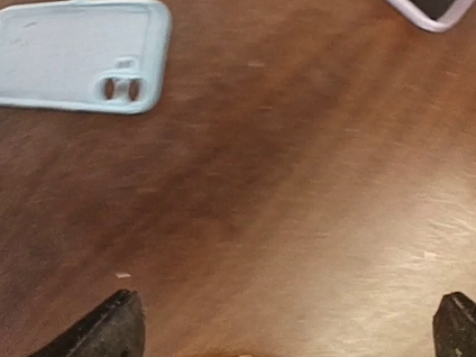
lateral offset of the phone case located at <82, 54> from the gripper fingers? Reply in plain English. The side offset from the fingertips to the phone case located at <82, 54> works out to 14.2 cm left.
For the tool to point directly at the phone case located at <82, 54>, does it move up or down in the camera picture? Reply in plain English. In image space, the end effector points at the phone case located at <82, 54> after moving up.
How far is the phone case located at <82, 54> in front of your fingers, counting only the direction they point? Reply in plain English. The phone case located at <82, 54> lies ahead of the gripper tips, along the gripper axis, by 16.4 cm.
